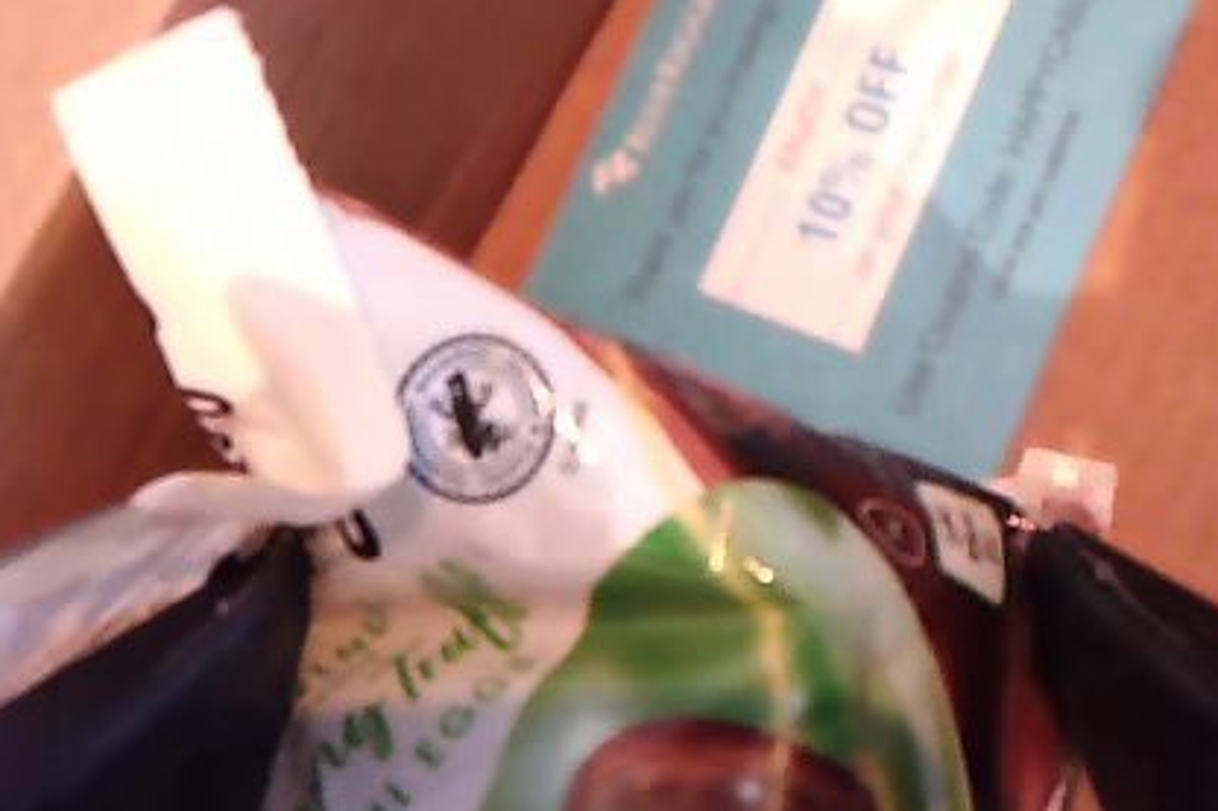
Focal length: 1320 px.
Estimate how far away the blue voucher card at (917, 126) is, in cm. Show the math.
Actual span ≈ 6.2 cm
Endpoints: (649, 14), (1108, 206)
Span in the image = sqrt((1108 - 649)^2 + (206 - 14)^2) = 498 px
Distance from the camera = focal length * actual span / span in the image = 1320 * 6.2 / 498 = 16.4 cm
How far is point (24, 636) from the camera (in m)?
0.096
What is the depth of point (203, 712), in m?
0.095
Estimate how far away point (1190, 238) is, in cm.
14.4
